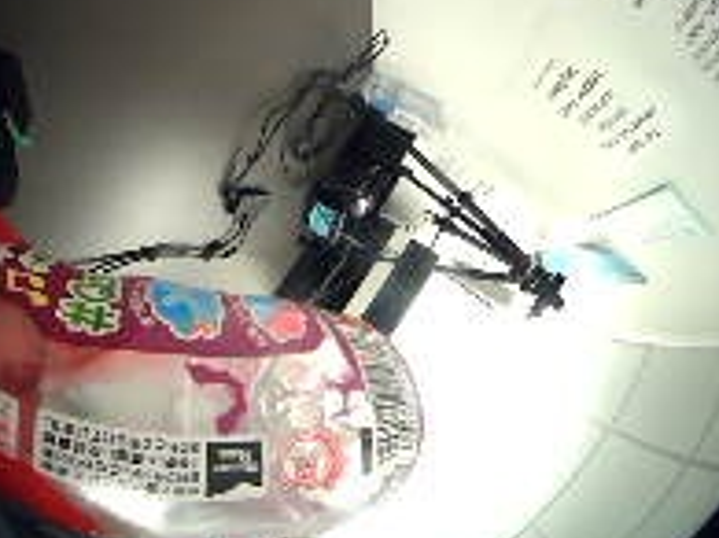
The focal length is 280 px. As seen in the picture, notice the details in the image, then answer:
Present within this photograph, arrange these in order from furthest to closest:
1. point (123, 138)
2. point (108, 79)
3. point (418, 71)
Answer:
point (418, 71) → point (123, 138) → point (108, 79)

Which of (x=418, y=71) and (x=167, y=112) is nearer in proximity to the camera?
(x=167, y=112)

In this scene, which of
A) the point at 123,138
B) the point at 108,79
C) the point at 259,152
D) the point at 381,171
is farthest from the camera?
the point at 381,171

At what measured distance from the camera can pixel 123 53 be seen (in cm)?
12.2

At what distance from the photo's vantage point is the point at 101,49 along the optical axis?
4.07 inches

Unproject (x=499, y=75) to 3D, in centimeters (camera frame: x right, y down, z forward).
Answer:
(26.9, -32.9, 39.5)

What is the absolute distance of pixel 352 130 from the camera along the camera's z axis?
2.091ft

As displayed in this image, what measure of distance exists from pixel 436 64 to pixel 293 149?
1.087 feet

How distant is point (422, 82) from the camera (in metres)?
0.497

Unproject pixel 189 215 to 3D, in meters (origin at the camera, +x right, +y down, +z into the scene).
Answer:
(-0.227, -0.062, 0.328)

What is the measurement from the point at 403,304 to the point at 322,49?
1.032 meters

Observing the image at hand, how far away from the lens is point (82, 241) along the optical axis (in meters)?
0.199

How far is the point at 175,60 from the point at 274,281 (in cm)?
74.5

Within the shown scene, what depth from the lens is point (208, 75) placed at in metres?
0.207

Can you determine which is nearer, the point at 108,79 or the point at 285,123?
the point at 108,79

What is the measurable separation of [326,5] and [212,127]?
237 mm

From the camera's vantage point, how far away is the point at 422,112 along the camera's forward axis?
539 millimetres

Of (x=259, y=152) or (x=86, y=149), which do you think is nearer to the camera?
(x=86, y=149)

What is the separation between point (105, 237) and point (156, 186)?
0.082 metres

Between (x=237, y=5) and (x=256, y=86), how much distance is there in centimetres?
11.0

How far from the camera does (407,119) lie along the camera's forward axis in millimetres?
554

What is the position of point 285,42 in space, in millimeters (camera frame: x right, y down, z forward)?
(-88, -276, 259)

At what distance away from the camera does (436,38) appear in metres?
0.379
